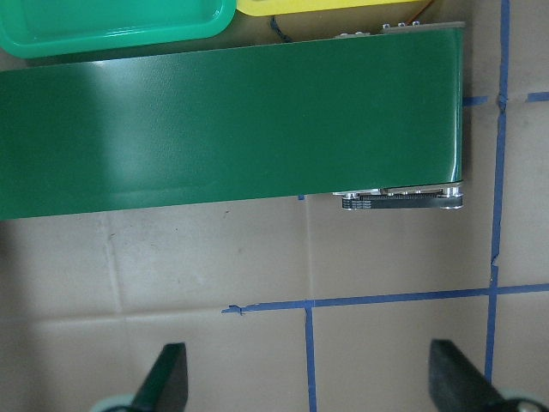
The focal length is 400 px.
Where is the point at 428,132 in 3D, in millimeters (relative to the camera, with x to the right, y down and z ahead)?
(149, -71, 398)

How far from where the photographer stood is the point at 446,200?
42.3 centimetres

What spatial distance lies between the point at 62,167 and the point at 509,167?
50.7cm

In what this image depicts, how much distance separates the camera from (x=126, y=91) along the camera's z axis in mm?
390

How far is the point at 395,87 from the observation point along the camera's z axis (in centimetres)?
39.0

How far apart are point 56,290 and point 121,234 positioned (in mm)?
119

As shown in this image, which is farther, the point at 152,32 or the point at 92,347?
the point at 92,347

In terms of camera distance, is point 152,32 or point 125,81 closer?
point 125,81

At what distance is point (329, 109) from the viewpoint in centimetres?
39.4

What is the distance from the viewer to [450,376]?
0.415ft

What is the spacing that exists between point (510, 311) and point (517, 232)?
0.109 metres

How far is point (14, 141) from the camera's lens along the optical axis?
15.73 inches

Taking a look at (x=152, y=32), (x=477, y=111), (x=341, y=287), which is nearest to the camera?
(x=152, y=32)

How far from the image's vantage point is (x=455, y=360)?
12.7 centimetres

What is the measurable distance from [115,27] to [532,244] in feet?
1.850

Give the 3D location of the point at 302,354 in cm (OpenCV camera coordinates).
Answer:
(3.1, 20.4, 53.4)

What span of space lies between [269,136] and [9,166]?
0.269m

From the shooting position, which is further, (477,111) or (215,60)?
(477,111)

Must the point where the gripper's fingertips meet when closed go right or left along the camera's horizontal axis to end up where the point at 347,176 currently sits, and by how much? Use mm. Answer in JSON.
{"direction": "right", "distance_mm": 59}

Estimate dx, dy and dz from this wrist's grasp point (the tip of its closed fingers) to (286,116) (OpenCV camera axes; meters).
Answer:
(-0.004, -0.147, 0.235)

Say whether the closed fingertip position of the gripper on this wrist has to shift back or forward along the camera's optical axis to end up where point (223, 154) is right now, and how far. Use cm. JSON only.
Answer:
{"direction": "forward", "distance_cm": 24.3}

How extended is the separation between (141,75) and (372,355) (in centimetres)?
44.5

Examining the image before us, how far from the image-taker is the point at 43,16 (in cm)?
43.8

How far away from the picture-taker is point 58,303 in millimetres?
519

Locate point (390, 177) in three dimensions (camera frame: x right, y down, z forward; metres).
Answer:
(0.114, -0.027, 0.408)

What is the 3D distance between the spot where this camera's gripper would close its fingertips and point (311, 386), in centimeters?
43.1

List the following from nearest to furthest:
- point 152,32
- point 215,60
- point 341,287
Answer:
1. point 215,60
2. point 152,32
3. point 341,287
